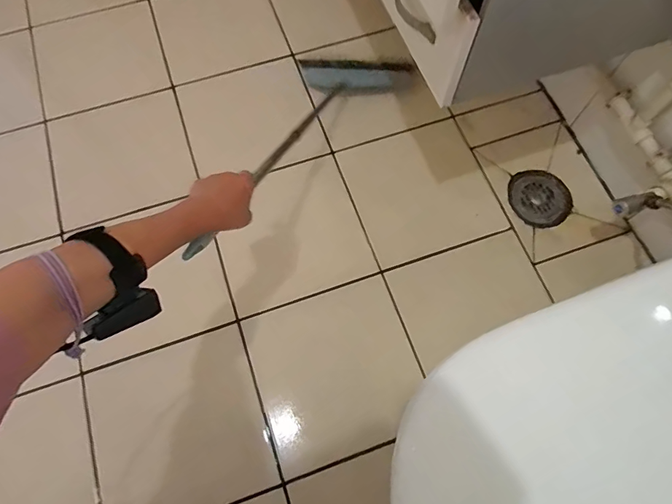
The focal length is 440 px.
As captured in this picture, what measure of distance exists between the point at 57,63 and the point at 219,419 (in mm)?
980

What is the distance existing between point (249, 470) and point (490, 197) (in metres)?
0.740

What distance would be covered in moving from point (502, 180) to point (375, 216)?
30.7 centimetres

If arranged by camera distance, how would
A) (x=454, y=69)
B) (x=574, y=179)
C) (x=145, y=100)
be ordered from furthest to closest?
(x=145, y=100), (x=574, y=179), (x=454, y=69)

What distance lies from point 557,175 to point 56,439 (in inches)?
45.60

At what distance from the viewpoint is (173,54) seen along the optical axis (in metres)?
1.225

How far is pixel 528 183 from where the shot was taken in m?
0.989

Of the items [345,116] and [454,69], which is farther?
[345,116]

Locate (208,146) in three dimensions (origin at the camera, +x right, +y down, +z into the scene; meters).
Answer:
(-0.369, -0.308, 1.268)

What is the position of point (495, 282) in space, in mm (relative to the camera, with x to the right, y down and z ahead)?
(326, 63, 892)

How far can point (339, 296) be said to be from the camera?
891mm

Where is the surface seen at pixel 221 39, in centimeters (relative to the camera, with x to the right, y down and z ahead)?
(-32.4, -60.3, 124.2)

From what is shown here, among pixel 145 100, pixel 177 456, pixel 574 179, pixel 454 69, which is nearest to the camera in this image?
pixel 454 69

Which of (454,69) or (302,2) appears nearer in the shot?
(454,69)

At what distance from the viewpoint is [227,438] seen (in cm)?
81.5

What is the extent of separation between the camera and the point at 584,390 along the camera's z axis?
434mm

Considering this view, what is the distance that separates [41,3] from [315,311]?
1154 millimetres

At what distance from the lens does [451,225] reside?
94.4cm

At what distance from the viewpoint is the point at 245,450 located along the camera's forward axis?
80.4 cm

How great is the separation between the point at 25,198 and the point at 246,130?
24.27 inches

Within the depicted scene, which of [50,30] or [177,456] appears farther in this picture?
[50,30]

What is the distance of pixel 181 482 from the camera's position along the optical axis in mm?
785

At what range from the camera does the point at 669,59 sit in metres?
0.737
